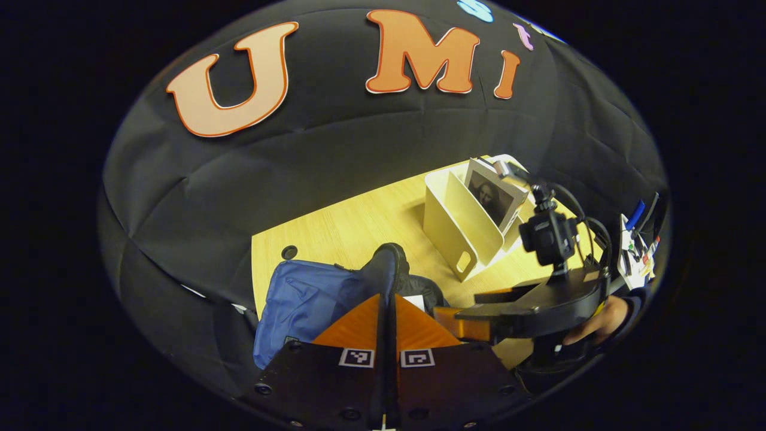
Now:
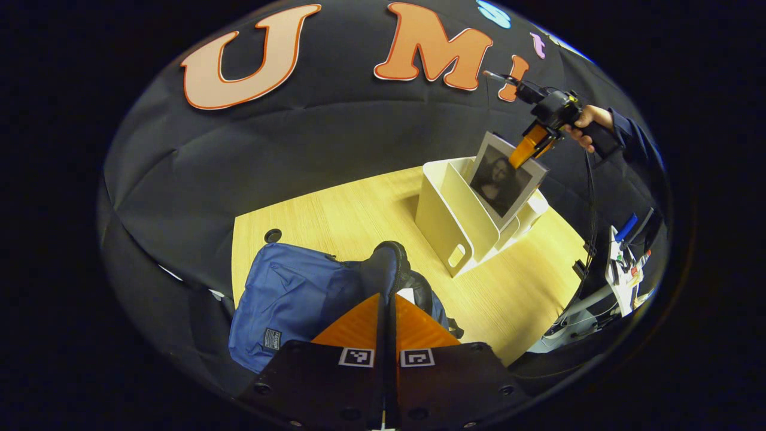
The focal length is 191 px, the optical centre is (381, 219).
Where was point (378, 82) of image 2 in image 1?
[372, 97]
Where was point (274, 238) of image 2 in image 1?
[291, 254]
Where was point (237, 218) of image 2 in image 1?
[253, 237]
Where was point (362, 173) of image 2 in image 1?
[369, 185]
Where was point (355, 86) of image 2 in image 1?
[351, 103]
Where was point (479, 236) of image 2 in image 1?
[487, 240]
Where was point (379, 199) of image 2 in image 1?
[388, 210]
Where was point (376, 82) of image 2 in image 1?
[370, 97]
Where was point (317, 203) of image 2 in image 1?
[328, 218]
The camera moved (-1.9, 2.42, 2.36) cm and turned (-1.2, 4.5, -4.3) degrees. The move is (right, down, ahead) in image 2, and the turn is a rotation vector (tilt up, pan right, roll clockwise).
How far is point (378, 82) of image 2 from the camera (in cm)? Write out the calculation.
Same point in image 1: (372, 97)
Lens distortion: too large to triangulate
Depth by eye: about 35.6 cm
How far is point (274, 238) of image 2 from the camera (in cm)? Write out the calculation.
Same point in image 1: (291, 254)
Lens distortion: too large to triangulate
Depth by eye: about 50.2 cm
